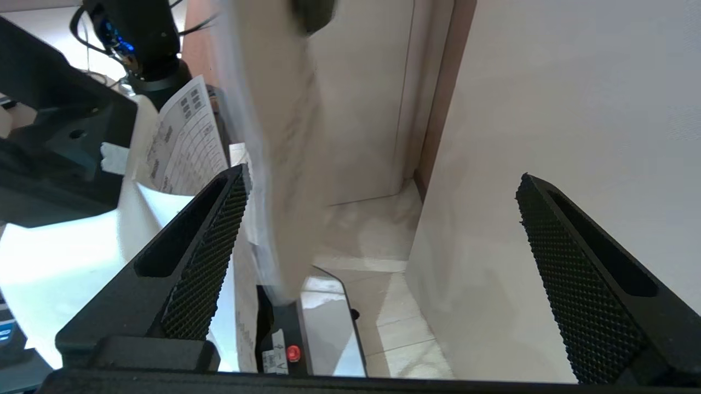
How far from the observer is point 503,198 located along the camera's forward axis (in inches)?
18.38

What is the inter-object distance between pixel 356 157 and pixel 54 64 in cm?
87.6

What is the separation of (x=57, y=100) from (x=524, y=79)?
39.4 cm

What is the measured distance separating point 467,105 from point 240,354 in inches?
16.12

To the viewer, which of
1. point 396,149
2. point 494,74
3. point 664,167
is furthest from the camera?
point 396,149

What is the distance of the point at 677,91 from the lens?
245 millimetres

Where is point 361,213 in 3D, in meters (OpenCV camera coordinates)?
(0.036, 0.057, 1.137)

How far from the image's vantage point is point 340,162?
102.9 cm

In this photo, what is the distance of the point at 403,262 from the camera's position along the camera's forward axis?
1.017m

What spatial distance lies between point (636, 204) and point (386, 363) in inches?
27.57

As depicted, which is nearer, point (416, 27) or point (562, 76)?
point (562, 76)

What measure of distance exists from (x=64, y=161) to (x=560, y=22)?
0.382 meters

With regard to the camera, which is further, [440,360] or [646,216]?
[440,360]

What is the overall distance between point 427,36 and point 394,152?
0.346 m

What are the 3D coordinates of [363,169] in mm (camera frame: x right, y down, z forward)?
(40, -80, 1081)

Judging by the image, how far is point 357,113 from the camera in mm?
923

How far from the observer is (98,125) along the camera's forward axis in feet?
0.604

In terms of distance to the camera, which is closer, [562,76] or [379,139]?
[562,76]

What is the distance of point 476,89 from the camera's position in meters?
0.457

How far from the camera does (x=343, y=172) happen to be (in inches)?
41.92

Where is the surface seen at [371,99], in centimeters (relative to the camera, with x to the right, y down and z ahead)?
(5.5, -24.5, 90.4)

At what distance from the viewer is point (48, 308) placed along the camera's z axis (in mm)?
185

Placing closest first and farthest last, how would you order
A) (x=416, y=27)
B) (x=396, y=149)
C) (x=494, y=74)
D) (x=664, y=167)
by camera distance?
(x=664, y=167) < (x=494, y=74) < (x=416, y=27) < (x=396, y=149)
